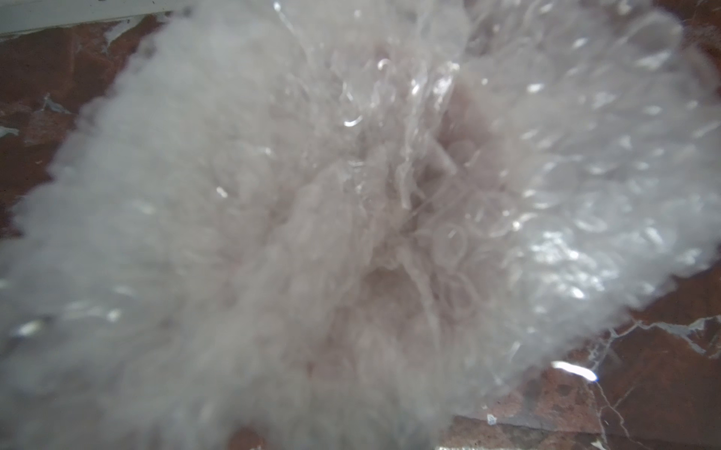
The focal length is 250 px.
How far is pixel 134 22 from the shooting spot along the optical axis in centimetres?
16.6

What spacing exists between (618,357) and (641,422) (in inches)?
1.40

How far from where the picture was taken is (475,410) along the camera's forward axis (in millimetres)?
149

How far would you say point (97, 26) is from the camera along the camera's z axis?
169mm

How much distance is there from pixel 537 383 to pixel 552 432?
27mm

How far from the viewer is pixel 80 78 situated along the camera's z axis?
16.8 cm

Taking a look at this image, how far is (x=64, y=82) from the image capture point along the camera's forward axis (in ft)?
0.553

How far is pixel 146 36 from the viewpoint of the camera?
164mm

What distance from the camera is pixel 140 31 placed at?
16.5 centimetres

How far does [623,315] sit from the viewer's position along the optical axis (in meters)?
0.145

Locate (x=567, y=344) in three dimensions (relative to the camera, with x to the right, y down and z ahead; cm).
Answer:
(12.4, 6.8, 15.0)

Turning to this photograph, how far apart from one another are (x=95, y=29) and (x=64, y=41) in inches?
0.92

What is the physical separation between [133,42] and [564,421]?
0.346 meters

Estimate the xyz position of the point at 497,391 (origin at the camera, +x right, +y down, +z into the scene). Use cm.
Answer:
(8.5, 9.6, 15.3)

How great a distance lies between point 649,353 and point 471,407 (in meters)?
0.104

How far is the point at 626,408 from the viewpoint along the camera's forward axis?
14.3cm

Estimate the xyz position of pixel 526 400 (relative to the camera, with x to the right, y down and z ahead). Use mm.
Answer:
(98, 97, 147)
